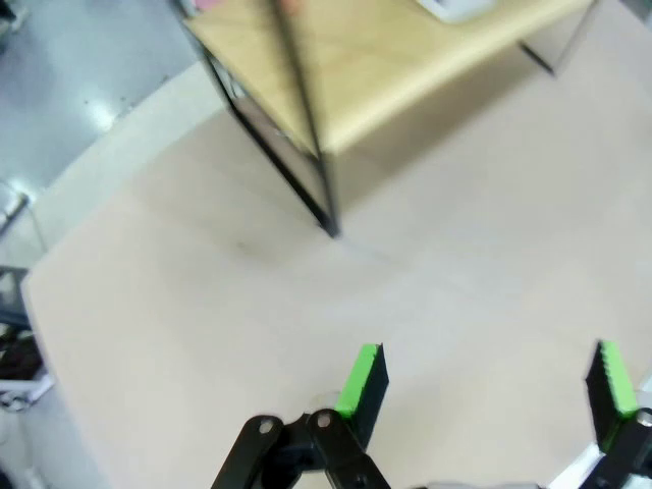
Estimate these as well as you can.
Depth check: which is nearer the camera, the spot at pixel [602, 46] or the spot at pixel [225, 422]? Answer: The spot at pixel [225, 422]
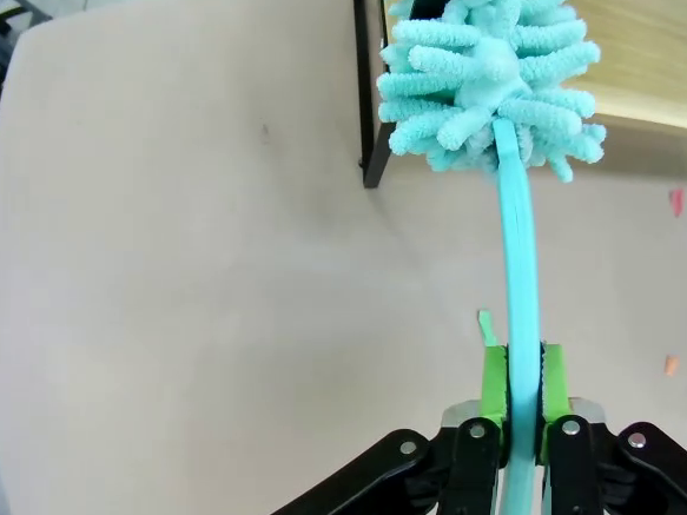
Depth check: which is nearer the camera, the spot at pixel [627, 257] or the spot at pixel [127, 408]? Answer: The spot at pixel [127, 408]
